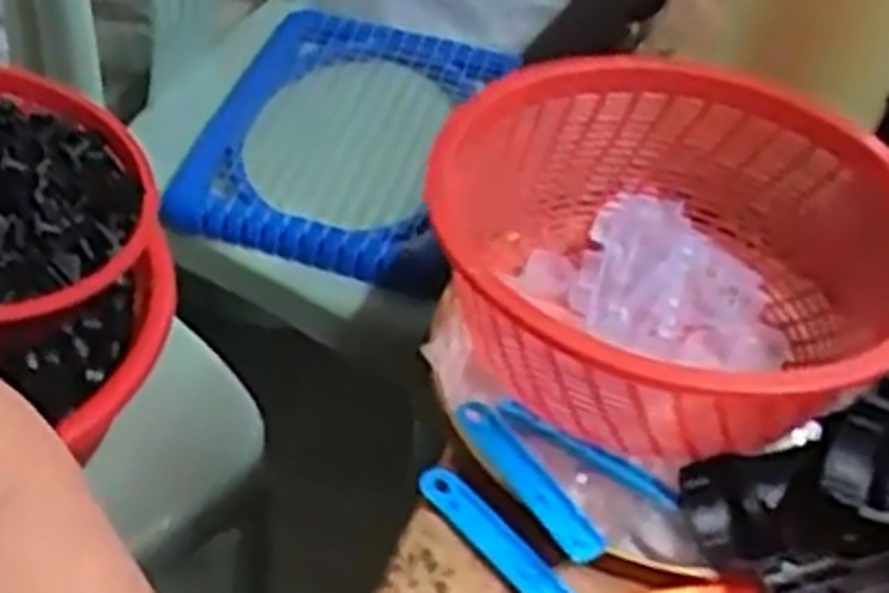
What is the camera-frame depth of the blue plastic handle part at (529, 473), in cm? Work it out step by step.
Edge pixels: (459, 405), (596, 559)
Real span parallel to the image plane ≈ 7.3 cm
Span in the image = √((596 - 459)² + (559 - 405)²) = 206 px
Focal length ≈ 1240 px
Depth = focal length × real span / span in the image = 1240 × 7.3 / 206 = 43.9 cm
